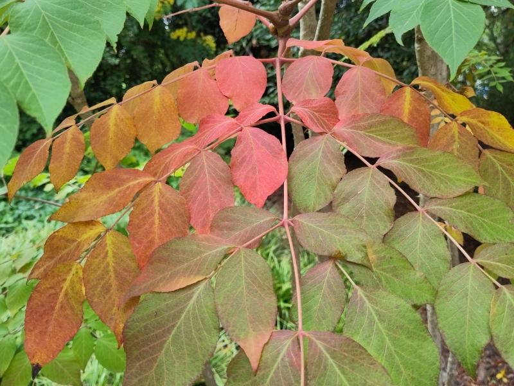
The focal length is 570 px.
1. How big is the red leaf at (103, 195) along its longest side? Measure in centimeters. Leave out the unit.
8.8
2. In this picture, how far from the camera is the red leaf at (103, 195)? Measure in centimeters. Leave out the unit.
47.7
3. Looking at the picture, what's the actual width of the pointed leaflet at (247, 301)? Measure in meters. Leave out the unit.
0.040
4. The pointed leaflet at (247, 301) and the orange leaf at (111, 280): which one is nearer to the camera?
pointed leaflet
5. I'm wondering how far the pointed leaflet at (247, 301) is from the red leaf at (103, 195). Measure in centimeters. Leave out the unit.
16.7
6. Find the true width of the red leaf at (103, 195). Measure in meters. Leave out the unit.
0.035
